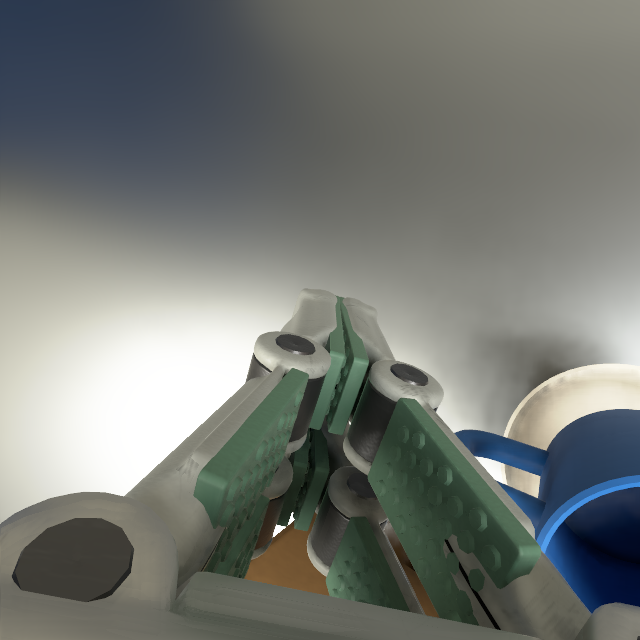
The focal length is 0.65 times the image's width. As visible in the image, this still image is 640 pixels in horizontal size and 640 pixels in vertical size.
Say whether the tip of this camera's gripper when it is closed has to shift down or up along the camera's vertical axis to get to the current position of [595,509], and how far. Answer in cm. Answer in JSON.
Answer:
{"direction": "down", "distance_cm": 6.0}

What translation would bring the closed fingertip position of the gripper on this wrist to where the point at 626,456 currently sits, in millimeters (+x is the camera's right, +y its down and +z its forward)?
(89, 19, -6)

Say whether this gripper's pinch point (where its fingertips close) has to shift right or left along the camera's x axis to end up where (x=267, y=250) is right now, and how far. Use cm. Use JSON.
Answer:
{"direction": "left", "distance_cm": 4.2}

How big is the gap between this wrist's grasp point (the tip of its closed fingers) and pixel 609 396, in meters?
0.18

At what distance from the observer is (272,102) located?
1.185 feet

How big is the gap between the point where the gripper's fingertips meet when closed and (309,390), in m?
0.04

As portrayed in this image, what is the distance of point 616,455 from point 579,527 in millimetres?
80

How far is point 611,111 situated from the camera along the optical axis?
0.27m

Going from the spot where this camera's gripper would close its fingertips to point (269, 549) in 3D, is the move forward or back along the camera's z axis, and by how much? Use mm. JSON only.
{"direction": "forward", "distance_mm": 112}

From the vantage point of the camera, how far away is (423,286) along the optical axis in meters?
0.30

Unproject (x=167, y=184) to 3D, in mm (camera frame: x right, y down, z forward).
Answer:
(-142, -126, 396)

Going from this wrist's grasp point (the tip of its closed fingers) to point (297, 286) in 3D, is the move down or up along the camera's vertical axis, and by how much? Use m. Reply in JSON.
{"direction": "up", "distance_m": 0.047}

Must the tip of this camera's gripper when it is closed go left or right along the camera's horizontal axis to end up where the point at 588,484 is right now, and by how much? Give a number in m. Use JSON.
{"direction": "right", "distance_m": 0.074}

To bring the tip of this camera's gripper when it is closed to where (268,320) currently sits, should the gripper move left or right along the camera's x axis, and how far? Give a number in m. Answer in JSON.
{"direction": "left", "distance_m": 0.041}

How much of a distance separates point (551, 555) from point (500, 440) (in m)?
0.04

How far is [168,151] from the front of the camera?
39.9 centimetres

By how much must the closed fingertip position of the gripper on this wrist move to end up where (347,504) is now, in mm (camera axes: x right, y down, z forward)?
(7, 20, -35)

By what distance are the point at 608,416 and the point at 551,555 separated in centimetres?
5.8

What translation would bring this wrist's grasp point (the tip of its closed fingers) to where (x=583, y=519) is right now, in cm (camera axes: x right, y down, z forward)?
(11.4, 6.5, 5.5)

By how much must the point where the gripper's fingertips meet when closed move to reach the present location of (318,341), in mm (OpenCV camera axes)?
(1, -15, -31)
